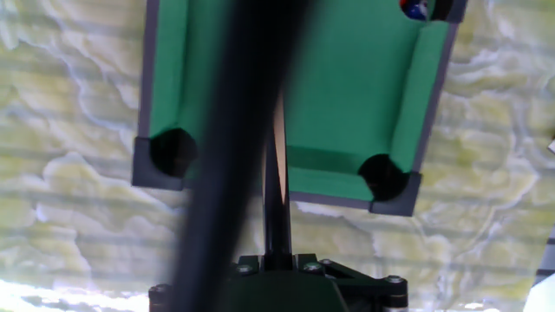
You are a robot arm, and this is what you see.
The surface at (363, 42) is 2.1 inches above the work surface.
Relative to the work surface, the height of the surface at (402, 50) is 2.2 inches.
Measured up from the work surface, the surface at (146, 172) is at 2.9 inches.
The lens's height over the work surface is 14.5 inches.
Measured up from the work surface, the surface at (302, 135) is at 2.1 inches.
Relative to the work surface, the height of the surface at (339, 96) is 2.1 inches.
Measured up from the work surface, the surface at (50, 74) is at 0.0 inches.
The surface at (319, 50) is 2.1 inches above the work surface.
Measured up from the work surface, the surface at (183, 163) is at 2.0 inches.
